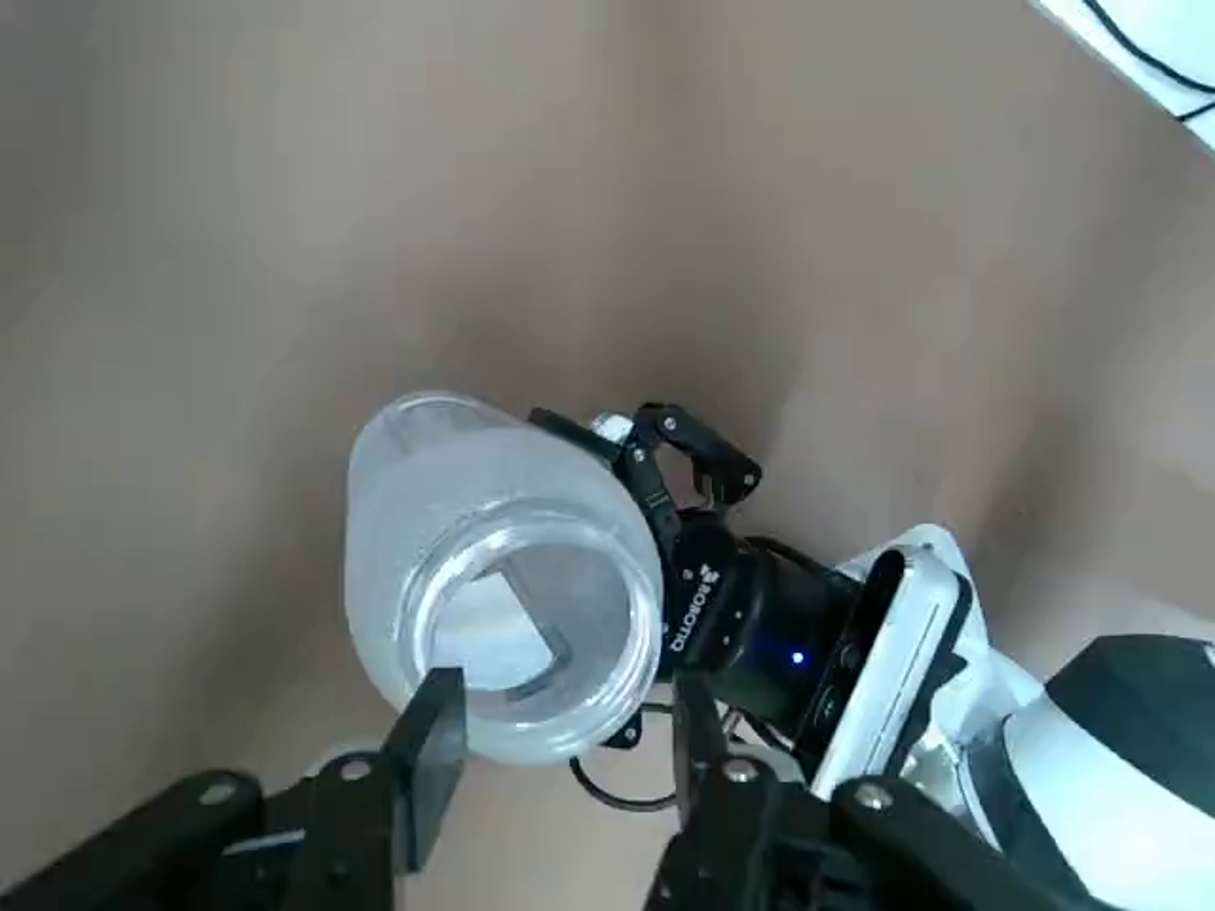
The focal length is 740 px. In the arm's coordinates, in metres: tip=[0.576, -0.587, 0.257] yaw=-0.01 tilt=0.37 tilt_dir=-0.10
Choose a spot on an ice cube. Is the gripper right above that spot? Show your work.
Ice cube: pixel (498, 632)
Spot straight below the gripper: (534, 647)
Gap right in the image: about -0.008 m
Gap up in the image: about 0.004 m
Image right, in the arm's axes = (cos(yaw), sin(yaw)) = (cos(-0.01), sin(-0.01)) = (1.000, -0.010)
Image up, in the arm's axes = (-sin(yaw), cos(yaw)) = (0.010, 1.000)
Move = gap right * image right + gap up * image up = -0.008 * (1.000, -0.010) + 0.004 * (0.010, 1.000) = (-0.008, 0.004) m
Target = tip + move = (0.576, -0.587) + (-0.008, 0.004) = (0.568, -0.583) m
Distance to move = sqrt((-0.008)^2 + 0.004^2) = 0.009 m
Lined up (within 0.02 m)? 0.009 < 0.02, so yes
